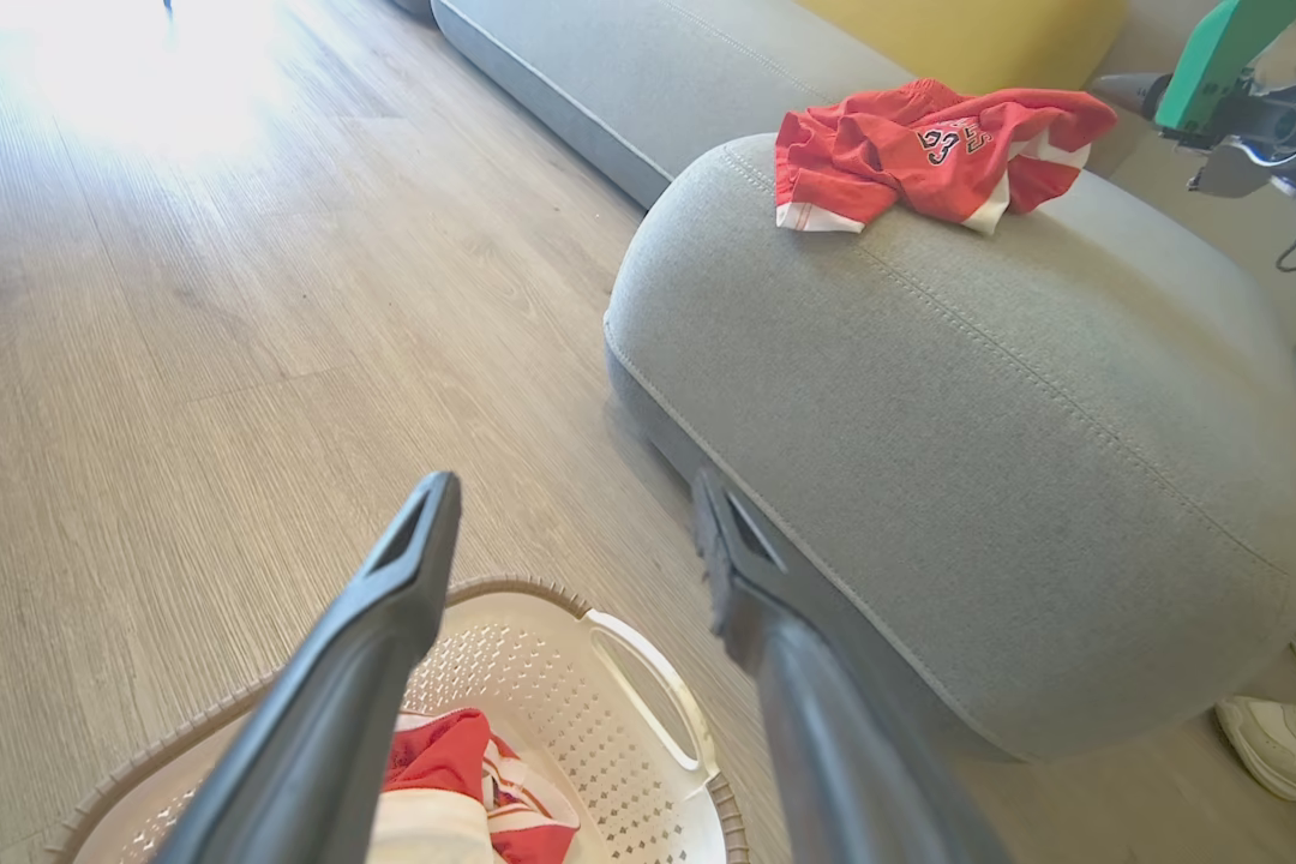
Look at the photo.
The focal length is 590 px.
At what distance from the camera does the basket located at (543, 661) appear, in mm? Roughly 395mm.
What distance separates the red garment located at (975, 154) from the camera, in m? Roughly 0.44m.
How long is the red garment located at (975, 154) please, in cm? Roughly 24cm.
